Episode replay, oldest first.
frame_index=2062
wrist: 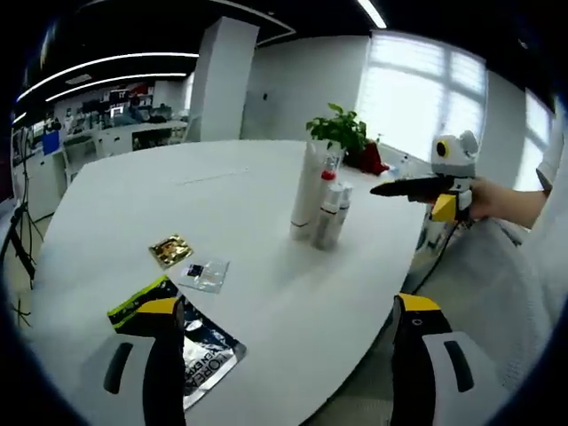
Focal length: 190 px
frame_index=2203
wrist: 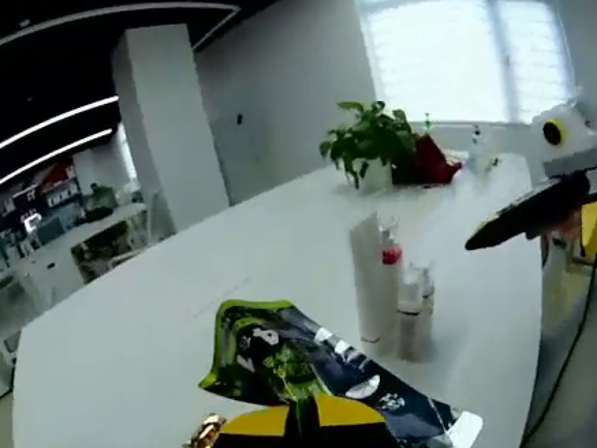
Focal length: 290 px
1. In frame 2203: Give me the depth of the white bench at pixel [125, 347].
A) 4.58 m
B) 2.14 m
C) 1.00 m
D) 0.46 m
D
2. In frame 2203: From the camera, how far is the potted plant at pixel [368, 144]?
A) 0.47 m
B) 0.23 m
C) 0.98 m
C
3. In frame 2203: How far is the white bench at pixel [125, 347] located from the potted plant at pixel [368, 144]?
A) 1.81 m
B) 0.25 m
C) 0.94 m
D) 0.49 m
C
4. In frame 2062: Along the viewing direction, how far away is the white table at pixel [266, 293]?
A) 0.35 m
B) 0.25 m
B
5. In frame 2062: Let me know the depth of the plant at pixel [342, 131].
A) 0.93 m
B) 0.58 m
A
